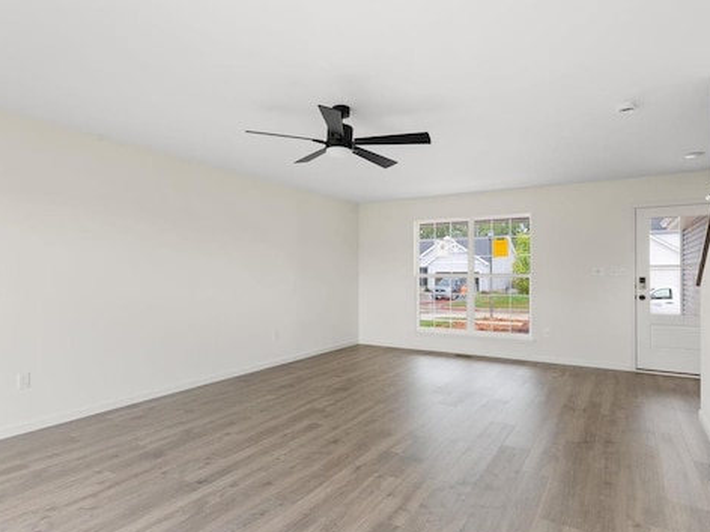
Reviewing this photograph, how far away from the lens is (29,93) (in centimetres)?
312

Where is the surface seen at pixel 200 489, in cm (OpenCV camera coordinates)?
(-92, 133, 258)

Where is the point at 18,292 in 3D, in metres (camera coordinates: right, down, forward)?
(-2.70, 0.21, 3.51)

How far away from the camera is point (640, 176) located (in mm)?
5571

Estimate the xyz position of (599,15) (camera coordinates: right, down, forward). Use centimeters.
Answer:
(121, -124, 218)

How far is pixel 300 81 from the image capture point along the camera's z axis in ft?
9.47

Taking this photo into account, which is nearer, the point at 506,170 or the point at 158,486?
the point at 158,486

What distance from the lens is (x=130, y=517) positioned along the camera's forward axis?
7.47 ft

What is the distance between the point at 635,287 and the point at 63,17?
633cm

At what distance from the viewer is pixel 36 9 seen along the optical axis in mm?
2143

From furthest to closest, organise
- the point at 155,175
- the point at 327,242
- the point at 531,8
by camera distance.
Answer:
the point at 327,242 → the point at 155,175 → the point at 531,8

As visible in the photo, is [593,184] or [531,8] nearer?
[531,8]

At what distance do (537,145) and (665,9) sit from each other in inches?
86.0

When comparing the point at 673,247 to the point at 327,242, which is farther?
the point at 327,242

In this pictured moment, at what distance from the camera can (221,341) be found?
5239 millimetres

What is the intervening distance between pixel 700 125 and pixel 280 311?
4.99 meters

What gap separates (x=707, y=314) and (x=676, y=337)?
2.53m

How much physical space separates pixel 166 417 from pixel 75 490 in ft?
4.28

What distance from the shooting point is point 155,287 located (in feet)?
14.9

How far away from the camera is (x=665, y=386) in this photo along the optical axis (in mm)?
4890

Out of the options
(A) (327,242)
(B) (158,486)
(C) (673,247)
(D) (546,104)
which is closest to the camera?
(B) (158,486)

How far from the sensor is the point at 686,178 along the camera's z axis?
5.39m

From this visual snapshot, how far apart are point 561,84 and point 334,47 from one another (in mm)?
1578
